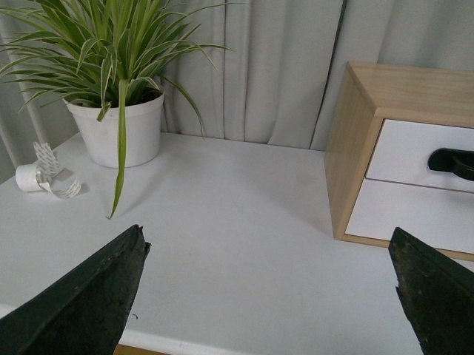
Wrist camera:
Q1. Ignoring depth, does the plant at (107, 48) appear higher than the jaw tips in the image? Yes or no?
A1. Yes.

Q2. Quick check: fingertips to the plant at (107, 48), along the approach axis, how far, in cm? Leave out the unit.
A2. 34.9

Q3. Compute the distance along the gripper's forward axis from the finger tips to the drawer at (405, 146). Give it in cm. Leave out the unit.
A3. 24.4

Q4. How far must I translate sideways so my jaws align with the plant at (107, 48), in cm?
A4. left 18.2

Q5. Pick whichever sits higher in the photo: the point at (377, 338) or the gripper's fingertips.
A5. The gripper's fingertips.

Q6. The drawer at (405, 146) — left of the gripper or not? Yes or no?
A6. No.

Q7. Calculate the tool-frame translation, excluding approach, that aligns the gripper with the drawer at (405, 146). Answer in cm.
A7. right 19.0; down 7.1

